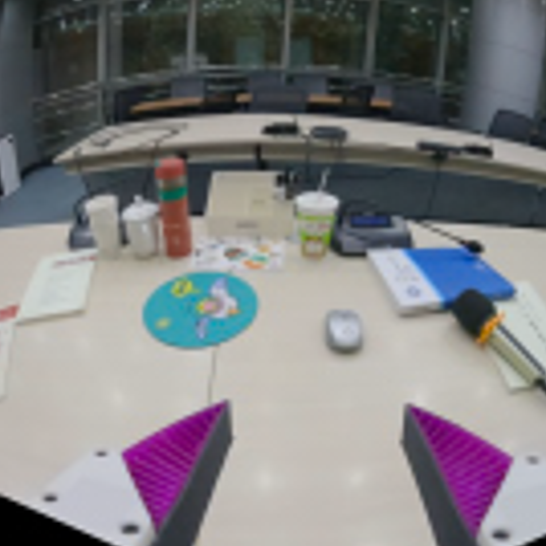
Between pixel (421, 213) and the pale table at (311, 433), what's the distance?
258.5 cm
Give the pixel coordinates of a blue booklet.
(433, 279)
Where in the image can you see the red bottle?
(173, 205)
Work out how far the small grey mouse is from the camera's viewpoint.
56.4 cm
